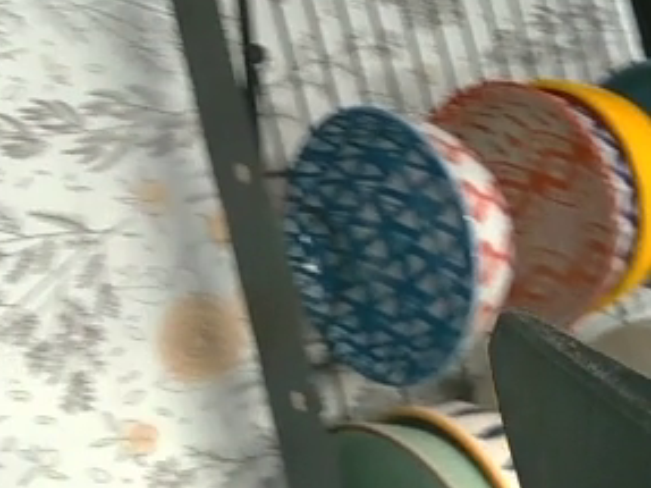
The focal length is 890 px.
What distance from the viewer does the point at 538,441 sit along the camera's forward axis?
0.13m

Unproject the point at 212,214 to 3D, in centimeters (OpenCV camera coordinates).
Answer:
(-5.4, -1.4, 41.5)

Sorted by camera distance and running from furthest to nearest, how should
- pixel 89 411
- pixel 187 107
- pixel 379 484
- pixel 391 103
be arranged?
pixel 391 103 > pixel 187 107 > pixel 89 411 > pixel 379 484

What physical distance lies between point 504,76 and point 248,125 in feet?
0.67

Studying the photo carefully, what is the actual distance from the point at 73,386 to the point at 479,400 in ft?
0.65

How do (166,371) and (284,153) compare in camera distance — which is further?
(284,153)

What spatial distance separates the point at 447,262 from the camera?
1.141 ft

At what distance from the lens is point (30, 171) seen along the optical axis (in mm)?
378

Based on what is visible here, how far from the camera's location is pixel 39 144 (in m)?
0.38

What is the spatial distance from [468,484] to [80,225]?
0.19m

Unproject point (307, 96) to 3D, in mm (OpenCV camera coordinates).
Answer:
(-10, -74, 446)

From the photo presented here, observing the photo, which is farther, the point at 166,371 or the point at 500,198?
the point at 166,371

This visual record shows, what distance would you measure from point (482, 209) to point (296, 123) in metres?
0.13

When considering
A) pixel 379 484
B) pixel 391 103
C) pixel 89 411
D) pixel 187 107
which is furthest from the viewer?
pixel 391 103

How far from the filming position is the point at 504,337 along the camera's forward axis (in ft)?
0.49

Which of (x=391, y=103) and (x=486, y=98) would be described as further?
(x=391, y=103)

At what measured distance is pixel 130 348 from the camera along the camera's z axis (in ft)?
1.28

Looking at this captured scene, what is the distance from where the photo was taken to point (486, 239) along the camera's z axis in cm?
34.6

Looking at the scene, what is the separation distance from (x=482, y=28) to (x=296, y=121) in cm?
13.1

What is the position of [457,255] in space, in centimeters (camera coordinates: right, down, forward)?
(4.9, 0.4, 34.4)

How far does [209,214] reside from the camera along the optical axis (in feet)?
1.36

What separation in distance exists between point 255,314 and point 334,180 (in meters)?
0.07

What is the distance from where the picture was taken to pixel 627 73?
1.450 ft
